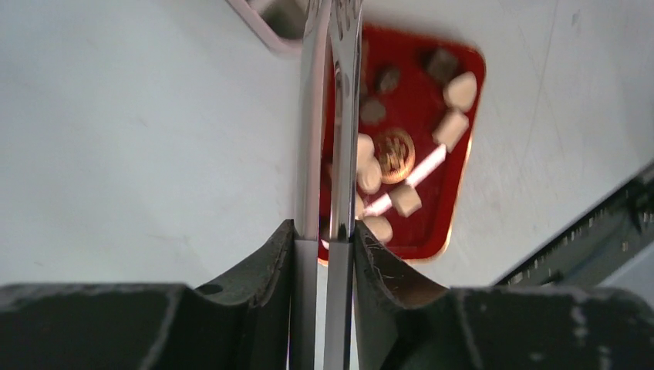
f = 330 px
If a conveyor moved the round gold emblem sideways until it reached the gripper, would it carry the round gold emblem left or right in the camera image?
left

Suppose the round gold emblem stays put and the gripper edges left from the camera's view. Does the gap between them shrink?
no

